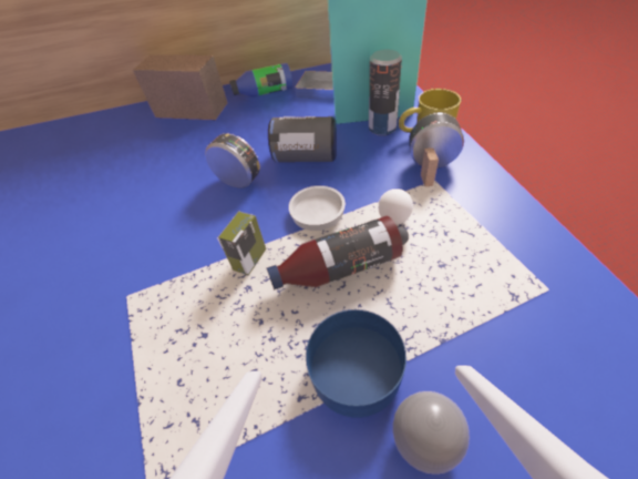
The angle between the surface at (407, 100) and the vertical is 0°.
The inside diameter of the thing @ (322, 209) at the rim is 0.08 metres.
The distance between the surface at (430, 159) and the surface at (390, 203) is 0.11 metres.
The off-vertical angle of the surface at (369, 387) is 90°.
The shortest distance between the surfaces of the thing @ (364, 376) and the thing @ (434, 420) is 0.01 metres.
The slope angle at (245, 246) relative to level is 90°.
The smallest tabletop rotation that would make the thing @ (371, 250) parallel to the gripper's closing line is 20°.
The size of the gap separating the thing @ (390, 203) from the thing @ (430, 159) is 0.06 metres.
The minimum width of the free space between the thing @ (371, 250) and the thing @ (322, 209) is 0.05 metres.
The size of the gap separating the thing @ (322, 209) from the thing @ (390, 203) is 0.05 metres.
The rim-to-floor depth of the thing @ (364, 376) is 0.04 metres.
